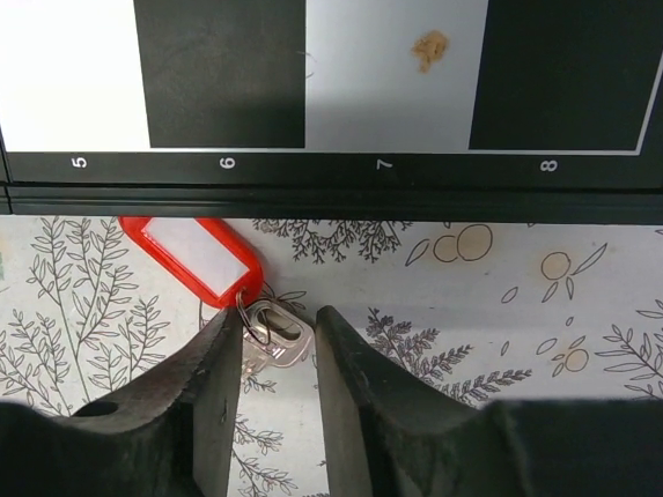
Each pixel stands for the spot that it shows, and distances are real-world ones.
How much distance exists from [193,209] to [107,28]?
4.3 centimetres

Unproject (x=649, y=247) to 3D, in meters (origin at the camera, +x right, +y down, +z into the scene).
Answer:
(0.086, 0.000, 0.144)

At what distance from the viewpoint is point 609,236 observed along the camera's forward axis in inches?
5.63

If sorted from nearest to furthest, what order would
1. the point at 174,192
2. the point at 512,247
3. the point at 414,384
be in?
the point at 414,384, the point at 174,192, the point at 512,247

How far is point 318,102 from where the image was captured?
10.8 cm

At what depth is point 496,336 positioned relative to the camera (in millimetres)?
156

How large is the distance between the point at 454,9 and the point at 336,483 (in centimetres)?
9.5

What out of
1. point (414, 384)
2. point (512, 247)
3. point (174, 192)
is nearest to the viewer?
point (414, 384)

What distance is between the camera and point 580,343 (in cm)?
15.7

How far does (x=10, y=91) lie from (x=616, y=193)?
136 millimetres

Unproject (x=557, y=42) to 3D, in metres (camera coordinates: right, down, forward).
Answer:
(0.044, -0.041, 0.104)

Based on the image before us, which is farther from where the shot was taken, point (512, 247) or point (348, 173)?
point (512, 247)

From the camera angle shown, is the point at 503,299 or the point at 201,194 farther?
the point at 503,299

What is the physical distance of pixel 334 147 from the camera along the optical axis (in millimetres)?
112

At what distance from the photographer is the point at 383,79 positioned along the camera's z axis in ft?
0.349

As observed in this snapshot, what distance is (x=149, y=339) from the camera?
0.156 metres

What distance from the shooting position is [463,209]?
0.118m

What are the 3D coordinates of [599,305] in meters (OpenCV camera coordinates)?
(0.077, 0.017, 0.152)

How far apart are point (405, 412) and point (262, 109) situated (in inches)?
2.73

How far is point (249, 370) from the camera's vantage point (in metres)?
0.161

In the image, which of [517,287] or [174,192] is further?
[517,287]

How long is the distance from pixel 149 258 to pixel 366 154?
2.90 inches

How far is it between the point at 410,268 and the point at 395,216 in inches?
1.31
